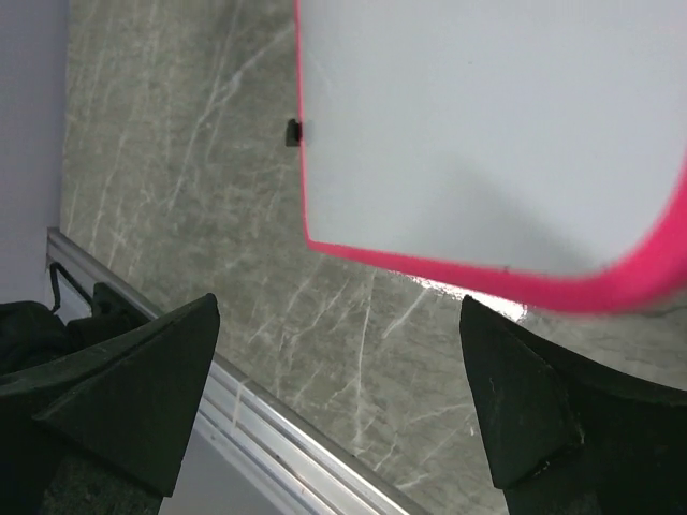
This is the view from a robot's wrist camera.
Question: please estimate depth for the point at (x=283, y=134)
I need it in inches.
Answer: 13.7 inches.

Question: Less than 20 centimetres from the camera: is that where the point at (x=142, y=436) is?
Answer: Yes.

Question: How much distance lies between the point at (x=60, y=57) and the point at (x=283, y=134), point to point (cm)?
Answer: 49.2 centimetres.

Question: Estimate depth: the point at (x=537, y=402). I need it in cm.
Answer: 8.6 centimetres.

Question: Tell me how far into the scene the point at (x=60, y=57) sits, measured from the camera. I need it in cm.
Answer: 61.0 centimetres.

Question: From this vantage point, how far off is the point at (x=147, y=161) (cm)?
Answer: 48.5 centimetres.

